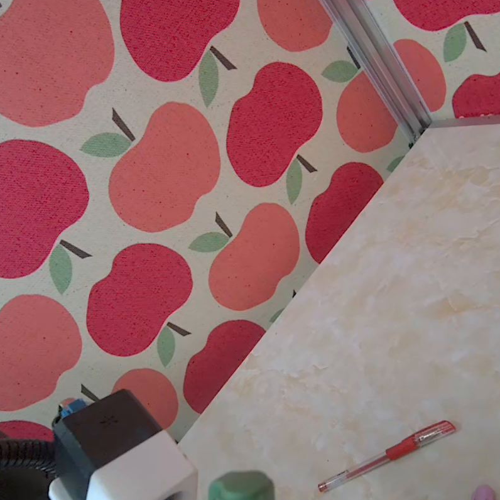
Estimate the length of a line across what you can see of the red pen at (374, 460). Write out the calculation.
Actual size ~ 15.1 cm
Opposite edges: (317, 487), (452, 424)
Size in the image = sqrt((452 - 317)**2 + (487 - 424)**2) = 149 px
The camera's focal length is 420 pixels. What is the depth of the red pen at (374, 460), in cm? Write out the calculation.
Depth = focal length * actual size / size in the image = 420 * 15.1 / 149 = 42.6 cm
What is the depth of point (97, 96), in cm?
57.5
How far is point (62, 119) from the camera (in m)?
0.57
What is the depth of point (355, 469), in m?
0.43
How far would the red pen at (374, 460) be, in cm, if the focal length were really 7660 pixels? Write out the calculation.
Depth = focal length * actual size / size in the image = 7660 * 15.1 / 149 = 776.3 cm
